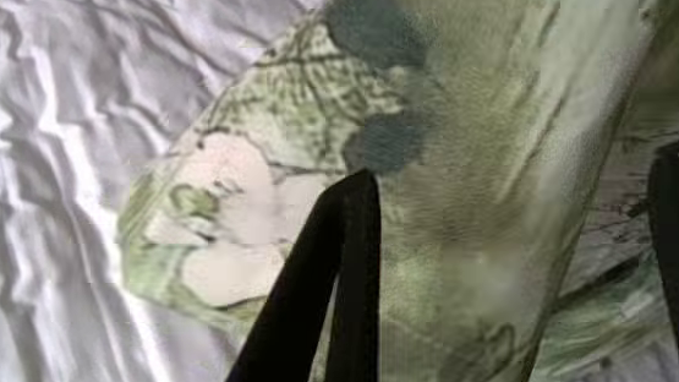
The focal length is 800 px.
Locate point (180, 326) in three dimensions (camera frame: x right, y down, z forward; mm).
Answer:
(-115, 100, 596)

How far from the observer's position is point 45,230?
59.9 cm

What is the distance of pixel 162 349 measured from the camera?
1.919 feet

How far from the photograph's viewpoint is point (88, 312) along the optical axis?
582mm

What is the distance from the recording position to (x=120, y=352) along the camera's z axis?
57.6 cm

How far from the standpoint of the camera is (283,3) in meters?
0.763

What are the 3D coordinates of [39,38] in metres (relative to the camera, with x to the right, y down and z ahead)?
(-0.238, -0.122, 0.672)

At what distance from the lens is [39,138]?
633mm

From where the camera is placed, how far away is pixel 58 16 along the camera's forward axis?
2.253 ft

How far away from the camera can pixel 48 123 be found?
2.099 feet

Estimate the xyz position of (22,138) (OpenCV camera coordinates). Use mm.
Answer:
(-236, -39, 629)

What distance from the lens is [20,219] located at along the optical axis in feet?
1.961
